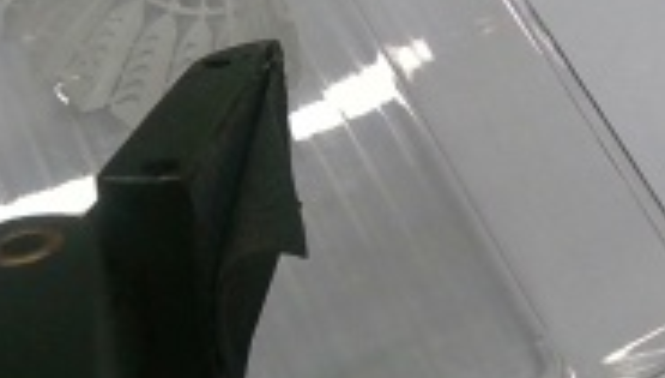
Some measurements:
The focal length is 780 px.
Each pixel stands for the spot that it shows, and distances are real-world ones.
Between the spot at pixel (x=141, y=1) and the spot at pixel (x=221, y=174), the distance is 145 mm.
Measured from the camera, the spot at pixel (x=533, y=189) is 208 mm away.
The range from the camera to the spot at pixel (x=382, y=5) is 225 mm.
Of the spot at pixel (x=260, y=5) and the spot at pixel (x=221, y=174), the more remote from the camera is the spot at pixel (x=260, y=5).
